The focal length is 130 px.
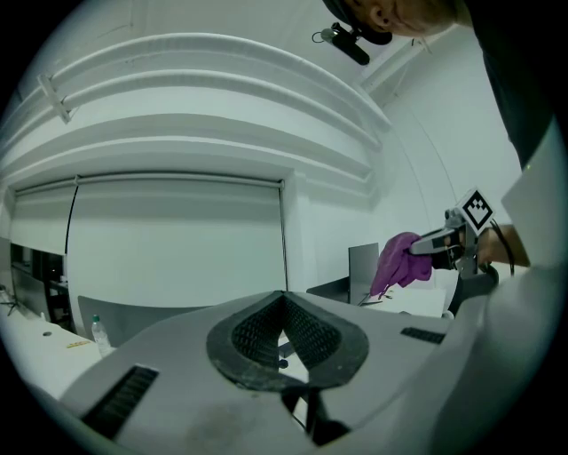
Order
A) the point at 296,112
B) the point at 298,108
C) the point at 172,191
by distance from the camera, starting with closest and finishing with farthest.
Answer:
1. the point at 298,108
2. the point at 172,191
3. the point at 296,112

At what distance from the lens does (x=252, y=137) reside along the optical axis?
32.93 inches

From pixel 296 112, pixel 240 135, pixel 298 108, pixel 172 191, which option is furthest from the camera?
pixel 296 112

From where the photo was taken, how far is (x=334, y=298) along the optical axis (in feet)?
2.50

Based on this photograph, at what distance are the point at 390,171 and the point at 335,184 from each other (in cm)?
73.8

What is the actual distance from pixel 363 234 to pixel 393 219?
1.339 ft

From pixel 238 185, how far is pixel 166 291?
859 millimetres

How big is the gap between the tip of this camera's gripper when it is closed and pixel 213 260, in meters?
0.81

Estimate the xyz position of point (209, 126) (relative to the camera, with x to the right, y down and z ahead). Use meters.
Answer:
(-0.470, -0.642, 0.683)

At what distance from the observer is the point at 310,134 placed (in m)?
0.94

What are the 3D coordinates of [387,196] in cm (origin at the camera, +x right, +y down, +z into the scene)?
(113.7, -31.6, 122.1)

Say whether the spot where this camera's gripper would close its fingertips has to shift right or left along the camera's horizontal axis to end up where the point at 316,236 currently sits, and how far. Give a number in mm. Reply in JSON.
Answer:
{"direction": "right", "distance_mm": 228}

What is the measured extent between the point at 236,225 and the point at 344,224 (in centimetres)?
86.9

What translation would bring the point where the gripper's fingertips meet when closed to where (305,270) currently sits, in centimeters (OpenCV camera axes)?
(13.2, 22.1, 67.8)

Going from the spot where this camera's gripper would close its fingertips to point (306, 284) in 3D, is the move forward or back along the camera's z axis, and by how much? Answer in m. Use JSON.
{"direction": "forward", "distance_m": 0.661}

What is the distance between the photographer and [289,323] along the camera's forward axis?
0.296ft

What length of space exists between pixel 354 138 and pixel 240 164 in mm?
887

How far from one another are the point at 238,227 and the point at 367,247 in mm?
893

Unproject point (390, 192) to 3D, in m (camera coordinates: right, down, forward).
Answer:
(1.163, -0.360, 1.187)

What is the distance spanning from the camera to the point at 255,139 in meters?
0.85

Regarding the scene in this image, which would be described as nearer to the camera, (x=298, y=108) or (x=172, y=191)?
(x=298, y=108)

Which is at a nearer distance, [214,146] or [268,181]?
[214,146]

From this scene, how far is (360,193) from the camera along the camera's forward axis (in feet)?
4.29

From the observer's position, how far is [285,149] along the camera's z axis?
3.115ft

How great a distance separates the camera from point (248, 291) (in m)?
0.82

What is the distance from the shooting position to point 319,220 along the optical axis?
37.93 inches

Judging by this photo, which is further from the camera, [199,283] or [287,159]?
[287,159]
